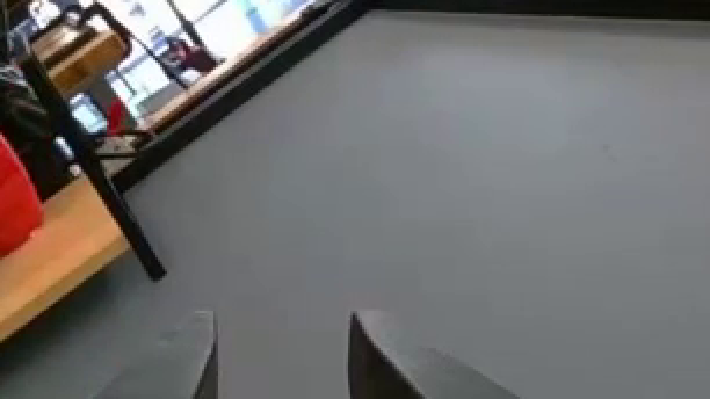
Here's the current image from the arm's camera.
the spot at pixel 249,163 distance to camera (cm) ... 53
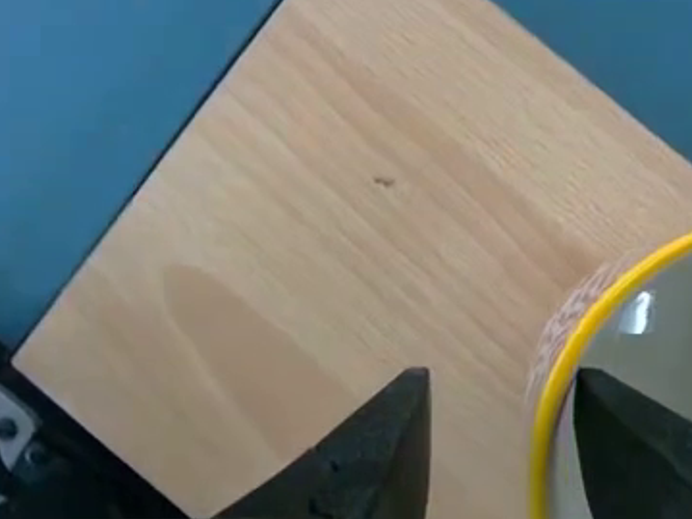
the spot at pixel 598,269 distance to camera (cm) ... 19
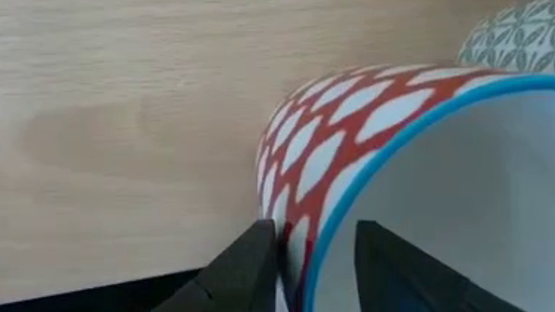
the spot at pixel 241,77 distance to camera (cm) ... 18
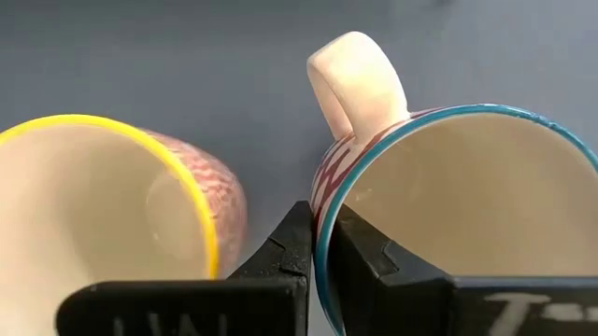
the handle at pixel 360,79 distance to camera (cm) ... 9
